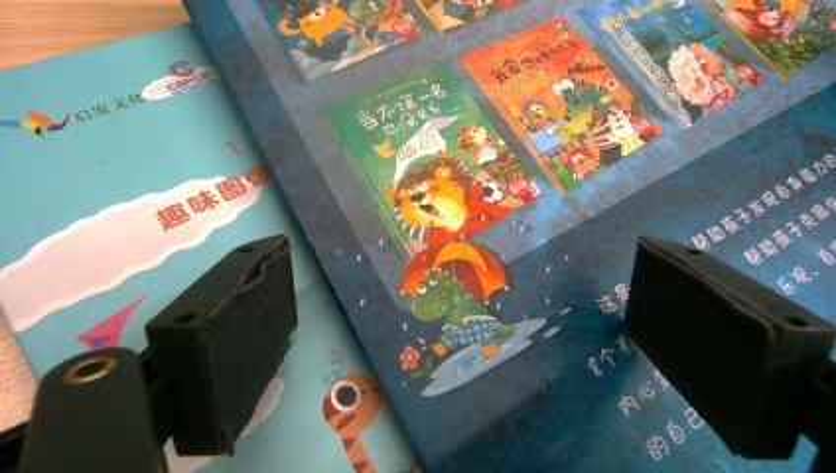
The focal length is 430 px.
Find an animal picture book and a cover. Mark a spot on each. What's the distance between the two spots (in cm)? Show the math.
Animal picture book: at (330, 34), depth: about 13.1 cm
Cover: at (572, 408), depth: about 8.6 cm
Gap across the image: about 11.4 cm
Depth gap = 13.1 - 8.6 = 4.5 cm
Total distance = sqrt(gap across the image^2 + depth gap^2) = sqrt(11.4^2 + 4.5^2) = 12.3 cm
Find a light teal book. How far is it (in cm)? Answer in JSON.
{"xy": [140, 192], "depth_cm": 11.0}
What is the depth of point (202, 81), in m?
0.130
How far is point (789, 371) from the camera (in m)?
0.059
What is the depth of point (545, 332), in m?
0.092
